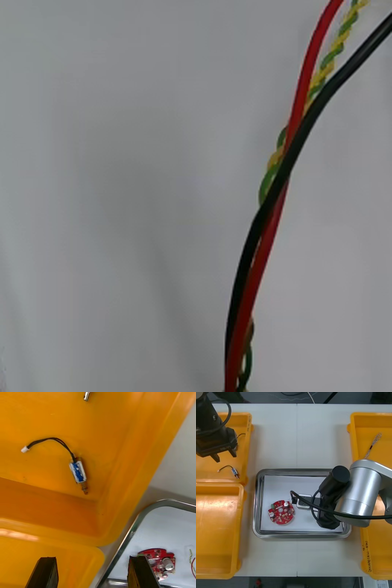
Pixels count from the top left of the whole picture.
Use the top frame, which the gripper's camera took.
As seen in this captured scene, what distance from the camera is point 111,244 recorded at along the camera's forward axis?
14.0 centimetres

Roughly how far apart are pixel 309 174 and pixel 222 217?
0.022 metres

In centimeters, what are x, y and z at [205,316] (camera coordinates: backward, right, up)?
(-14.4, 0.2, -2.9)

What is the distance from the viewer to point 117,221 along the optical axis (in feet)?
0.454

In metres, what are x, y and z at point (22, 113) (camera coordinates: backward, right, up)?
(-0.133, -0.038, 0.018)

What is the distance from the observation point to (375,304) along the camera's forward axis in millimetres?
139

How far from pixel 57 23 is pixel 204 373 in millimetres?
88

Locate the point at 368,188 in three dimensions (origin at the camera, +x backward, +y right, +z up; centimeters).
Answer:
(-13.1, 3.8, 0.2)

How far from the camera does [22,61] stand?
0.130 meters

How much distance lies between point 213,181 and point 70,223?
0.034 meters

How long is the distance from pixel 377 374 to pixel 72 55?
0.103 meters

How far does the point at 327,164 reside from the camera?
0.130 m

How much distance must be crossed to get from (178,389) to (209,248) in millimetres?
38

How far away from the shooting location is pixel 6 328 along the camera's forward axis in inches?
5.89

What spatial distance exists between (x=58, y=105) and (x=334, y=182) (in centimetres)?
6.3

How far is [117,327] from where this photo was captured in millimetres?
147

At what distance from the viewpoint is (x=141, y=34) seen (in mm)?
126

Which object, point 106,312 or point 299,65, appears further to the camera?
point 106,312

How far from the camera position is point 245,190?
0.134m

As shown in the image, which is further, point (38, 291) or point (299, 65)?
point (38, 291)
